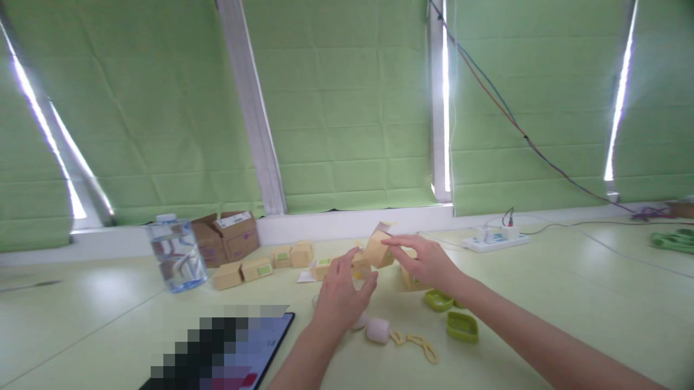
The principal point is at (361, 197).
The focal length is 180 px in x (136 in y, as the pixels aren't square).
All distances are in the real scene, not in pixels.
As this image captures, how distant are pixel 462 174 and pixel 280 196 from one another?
0.793 meters

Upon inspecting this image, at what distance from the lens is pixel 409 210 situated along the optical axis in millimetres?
773

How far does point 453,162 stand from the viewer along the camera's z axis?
732 millimetres

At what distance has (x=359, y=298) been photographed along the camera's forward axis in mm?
269

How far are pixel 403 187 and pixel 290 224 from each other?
572mm

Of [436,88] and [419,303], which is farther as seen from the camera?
[436,88]

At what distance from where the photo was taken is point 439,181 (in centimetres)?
82.2

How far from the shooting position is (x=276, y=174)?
780mm

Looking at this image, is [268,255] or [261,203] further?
[261,203]

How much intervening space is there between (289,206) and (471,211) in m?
0.829

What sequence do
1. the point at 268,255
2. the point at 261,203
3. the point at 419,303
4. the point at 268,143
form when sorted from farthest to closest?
1. the point at 261,203
2. the point at 268,143
3. the point at 268,255
4. the point at 419,303

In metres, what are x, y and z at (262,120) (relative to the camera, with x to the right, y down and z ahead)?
(-0.411, -0.421, 0.730)

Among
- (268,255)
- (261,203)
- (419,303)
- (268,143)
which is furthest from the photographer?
(261,203)

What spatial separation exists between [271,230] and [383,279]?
568mm

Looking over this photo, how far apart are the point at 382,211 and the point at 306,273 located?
1.396 feet

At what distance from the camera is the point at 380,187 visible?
0.859 m

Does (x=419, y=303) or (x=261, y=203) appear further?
(x=261, y=203)

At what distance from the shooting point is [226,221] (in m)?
0.600

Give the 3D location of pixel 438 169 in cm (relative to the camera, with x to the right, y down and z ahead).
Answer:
(35.1, -17.0, 81.3)

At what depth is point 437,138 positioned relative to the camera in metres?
0.786

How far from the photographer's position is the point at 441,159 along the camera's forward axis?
80.0 centimetres

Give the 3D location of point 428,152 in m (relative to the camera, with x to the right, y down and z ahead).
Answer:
(0.310, -0.275, 0.815)

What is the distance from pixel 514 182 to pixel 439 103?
0.544 meters
